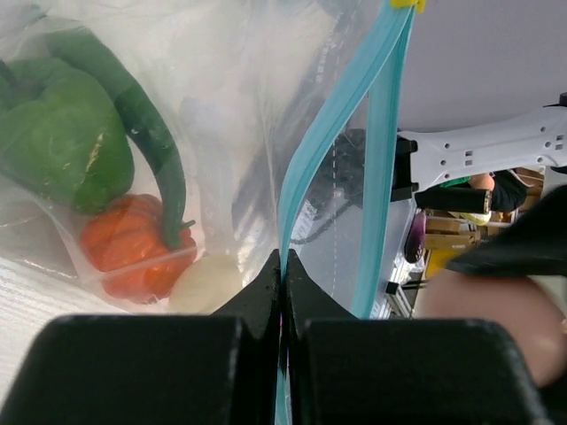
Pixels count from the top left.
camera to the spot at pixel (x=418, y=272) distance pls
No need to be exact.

117 cm from the camera.

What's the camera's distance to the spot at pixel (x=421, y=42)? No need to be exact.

It's about 59 cm away.

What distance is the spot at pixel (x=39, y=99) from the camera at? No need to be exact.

21 cm or so.

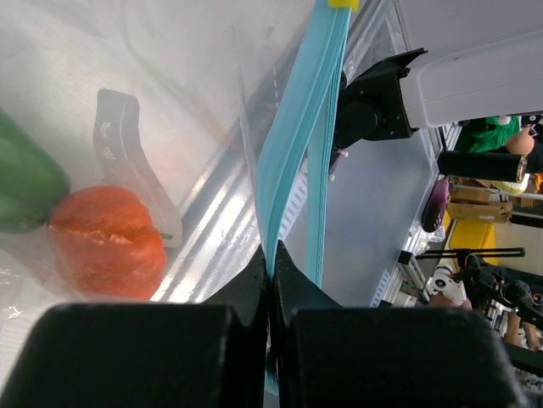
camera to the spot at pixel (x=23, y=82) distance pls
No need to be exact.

22 cm from the camera.

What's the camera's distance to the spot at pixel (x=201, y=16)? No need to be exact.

It's about 30 cm away.

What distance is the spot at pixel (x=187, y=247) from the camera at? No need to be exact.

33 cm or so.

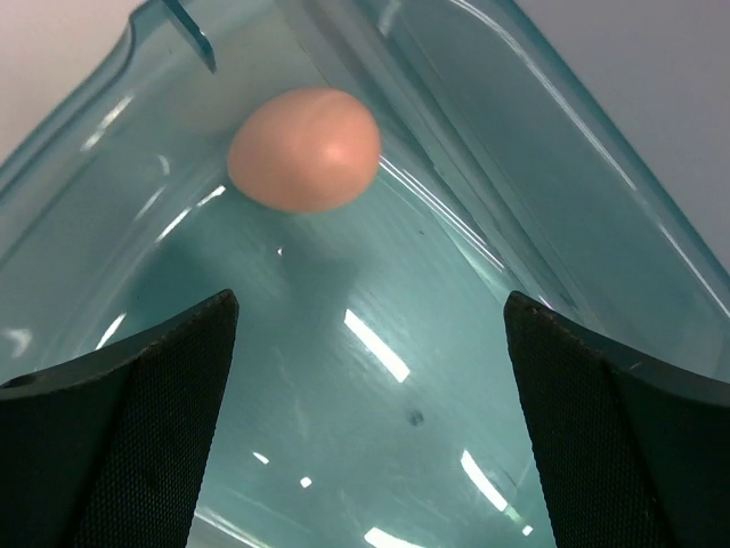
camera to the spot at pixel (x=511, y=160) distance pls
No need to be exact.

23 cm from the camera.

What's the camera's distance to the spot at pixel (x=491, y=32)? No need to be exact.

It's about 21 cm away.

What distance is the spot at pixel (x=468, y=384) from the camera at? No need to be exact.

25 cm or so.

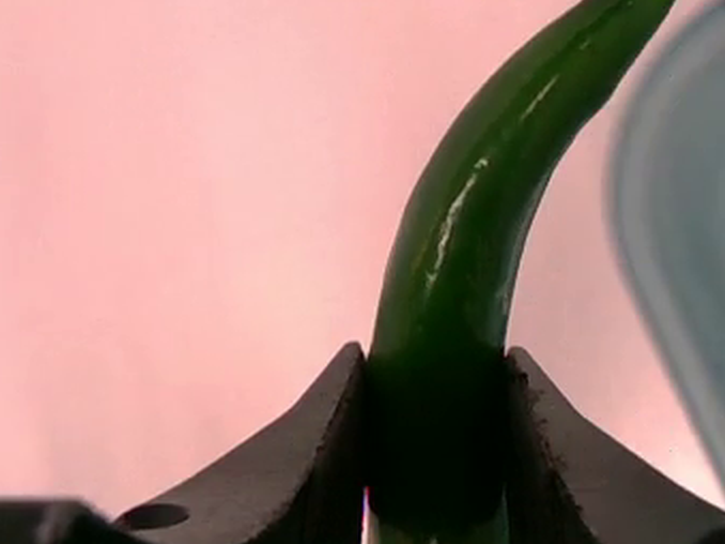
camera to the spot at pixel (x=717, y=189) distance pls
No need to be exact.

35 cm from the camera.

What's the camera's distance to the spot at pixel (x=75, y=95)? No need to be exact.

It's about 56 cm away.

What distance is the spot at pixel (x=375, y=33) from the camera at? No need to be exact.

46 cm or so.

